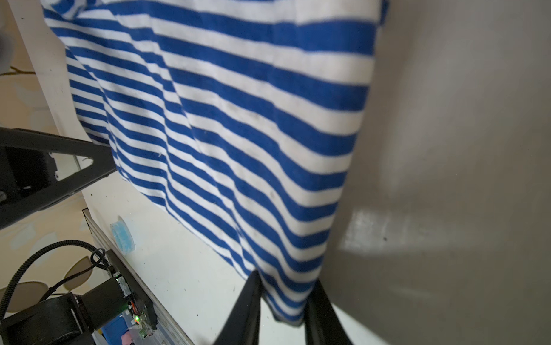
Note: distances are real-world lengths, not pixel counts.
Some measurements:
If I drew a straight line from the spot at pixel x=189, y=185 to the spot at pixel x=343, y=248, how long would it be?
about 9.3 cm
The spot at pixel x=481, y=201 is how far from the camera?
about 5.0 cm
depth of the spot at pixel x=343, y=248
about 8.0 cm
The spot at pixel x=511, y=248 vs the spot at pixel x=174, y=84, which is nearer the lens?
the spot at pixel x=511, y=248
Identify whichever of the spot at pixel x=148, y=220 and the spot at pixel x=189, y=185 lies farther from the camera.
the spot at pixel x=148, y=220
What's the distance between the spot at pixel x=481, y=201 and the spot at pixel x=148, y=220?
about 27.0 cm
